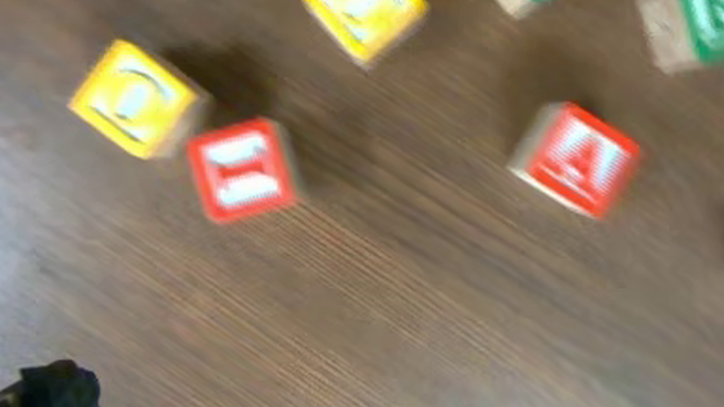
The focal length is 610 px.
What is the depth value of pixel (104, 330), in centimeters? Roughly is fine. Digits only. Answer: 26
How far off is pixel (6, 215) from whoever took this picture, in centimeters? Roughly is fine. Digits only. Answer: 25
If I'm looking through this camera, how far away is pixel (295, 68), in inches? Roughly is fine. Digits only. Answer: 9
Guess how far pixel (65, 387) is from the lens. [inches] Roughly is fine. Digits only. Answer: 3
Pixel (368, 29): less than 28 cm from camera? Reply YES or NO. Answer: YES
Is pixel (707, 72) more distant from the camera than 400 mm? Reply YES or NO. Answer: NO
